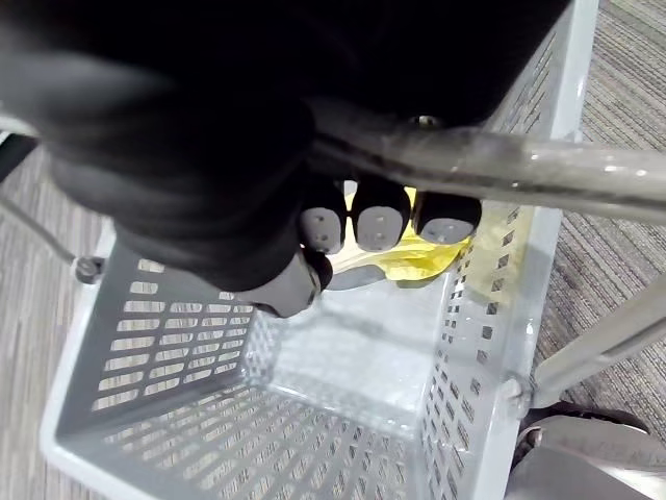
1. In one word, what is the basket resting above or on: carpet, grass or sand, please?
Carpet
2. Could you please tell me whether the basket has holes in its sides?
Yes, the basket's sides have many holes in them.
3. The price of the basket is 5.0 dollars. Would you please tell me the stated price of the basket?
5.0 dollars
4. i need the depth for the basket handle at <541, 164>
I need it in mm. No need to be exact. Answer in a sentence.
In this image, the depth of the basket handle at <541, 164> is roughly 61 millimetres.
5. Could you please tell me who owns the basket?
I'm sorry, but the photo doesn't show who owns it.
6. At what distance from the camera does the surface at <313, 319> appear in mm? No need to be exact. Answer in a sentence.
The distance between the lens and the surface at <313, 319> is 384 millimetres.
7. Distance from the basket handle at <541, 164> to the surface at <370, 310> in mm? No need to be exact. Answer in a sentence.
The distance separating the surface at <370, 310> and the basket handle at <541, 164> is roughly 311 millimetres.
